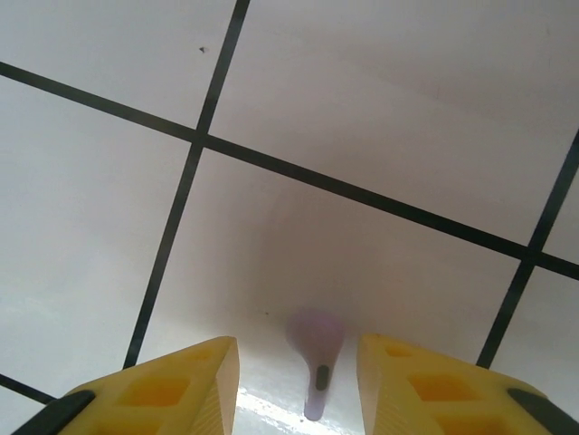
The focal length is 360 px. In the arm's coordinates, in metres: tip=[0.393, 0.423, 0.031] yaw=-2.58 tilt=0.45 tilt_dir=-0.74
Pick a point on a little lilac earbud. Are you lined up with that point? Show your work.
Little lilac earbud: at (314, 333)
Spot straight below the gripper: (302, 335)
Gap right in the picture: about 0.003 m
Gap up in the picture: about 0.001 m
Picture right, in the arm's axes = (cos(yaw), sin(yaw)) = (cos(-2.58), sin(-2.58)) = (-0.846, -0.533)
Picture up, in the arm's axes = (-sin(yaw), cos(yaw)) = (0.533, -0.846)
Move = gap right * picture right + gap up * picture up = 0.003 * (-0.846, -0.533) + 0.001 * (0.533, -0.846) = (-0.002, -0.002) m
Target = tip + move = (0.393, 0.423) + (-0.002, -0.002) = (0.391, 0.421) m
Length of the move = sqrt((-0.002)^2 + (-0.002)^2) = 0.003 m
Lined up (within 0.02 m)? 0.003 < 0.02, so yes
